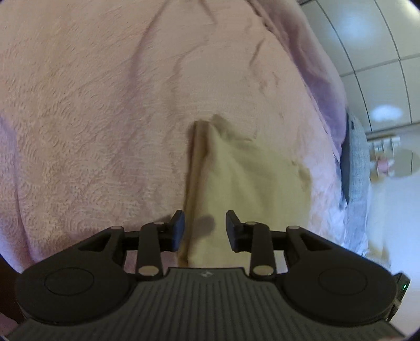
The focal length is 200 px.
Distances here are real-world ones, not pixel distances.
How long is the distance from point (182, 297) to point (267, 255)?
0.124 feet

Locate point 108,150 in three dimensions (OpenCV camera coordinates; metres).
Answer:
(-0.087, -0.021, 0.151)

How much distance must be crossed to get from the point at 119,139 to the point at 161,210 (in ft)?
0.250

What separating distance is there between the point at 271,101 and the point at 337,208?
21.48 inches

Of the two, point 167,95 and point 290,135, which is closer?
point 167,95

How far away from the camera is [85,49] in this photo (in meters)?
0.129

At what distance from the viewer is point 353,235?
2.838ft

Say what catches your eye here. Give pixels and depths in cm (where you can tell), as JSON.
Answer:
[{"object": "wide pink textured bedspread", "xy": [92, 110], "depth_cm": 14.1}, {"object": "pale cream folded cloth", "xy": [236, 178]}]

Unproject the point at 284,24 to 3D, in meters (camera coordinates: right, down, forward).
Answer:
(0.213, -0.436, 0.408)

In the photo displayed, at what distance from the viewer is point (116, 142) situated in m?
0.157

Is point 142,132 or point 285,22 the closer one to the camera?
point 142,132

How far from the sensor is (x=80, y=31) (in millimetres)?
121

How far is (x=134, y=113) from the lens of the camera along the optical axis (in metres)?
0.172

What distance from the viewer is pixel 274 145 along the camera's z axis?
1.127 feet

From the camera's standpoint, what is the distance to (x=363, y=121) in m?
1.652

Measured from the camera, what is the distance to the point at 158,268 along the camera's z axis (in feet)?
0.214

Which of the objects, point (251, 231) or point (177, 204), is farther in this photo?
point (177, 204)

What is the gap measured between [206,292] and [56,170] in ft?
0.450
